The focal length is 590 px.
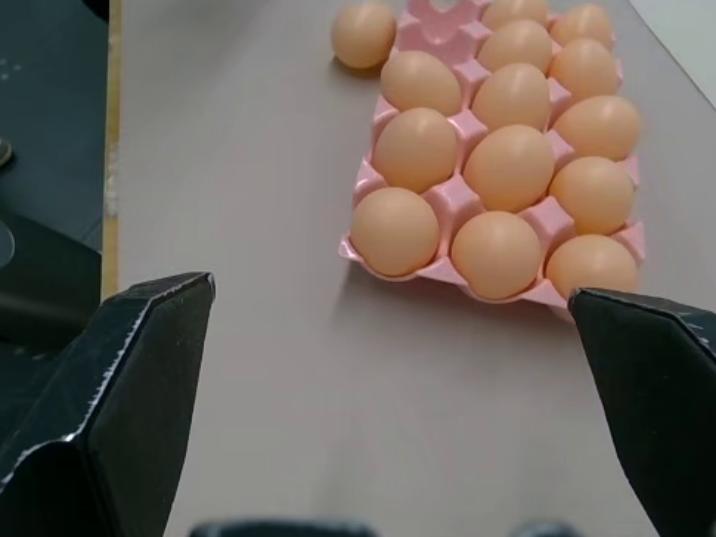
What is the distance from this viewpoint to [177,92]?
34.9 centimetres

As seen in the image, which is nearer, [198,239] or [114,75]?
[198,239]

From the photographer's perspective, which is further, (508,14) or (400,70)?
(508,14)

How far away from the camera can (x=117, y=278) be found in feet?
0.885

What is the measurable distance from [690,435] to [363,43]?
325 mm

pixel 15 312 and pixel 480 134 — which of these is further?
pixel 15 312

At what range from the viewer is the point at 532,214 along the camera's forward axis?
0.904 feet

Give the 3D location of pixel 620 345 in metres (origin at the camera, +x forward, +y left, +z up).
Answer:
(0.086, -0.039, -0.011)

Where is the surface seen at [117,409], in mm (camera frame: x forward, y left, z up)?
(61, 25, -15)

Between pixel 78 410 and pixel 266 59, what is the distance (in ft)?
1.153

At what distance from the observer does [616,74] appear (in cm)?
34.2

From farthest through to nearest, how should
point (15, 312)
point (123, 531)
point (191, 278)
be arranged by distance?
point (15, 312)
point (191, 278)
point (123, 531)

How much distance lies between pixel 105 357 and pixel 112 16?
39.5 centimetres

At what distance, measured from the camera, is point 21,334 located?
1.469 feet

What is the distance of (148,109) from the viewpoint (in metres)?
0.338

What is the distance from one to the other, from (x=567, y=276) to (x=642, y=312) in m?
0.180

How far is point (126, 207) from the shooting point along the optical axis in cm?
29.4

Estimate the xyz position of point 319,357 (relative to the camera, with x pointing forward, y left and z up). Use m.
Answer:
(0.255, 0.017, -0.039)

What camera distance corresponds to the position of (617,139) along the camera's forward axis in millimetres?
302

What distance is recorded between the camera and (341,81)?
369 mm

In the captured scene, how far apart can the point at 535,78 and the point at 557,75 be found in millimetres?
36

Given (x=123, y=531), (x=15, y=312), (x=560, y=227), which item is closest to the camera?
(x=123, y=531)

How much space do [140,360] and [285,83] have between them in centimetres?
32.1
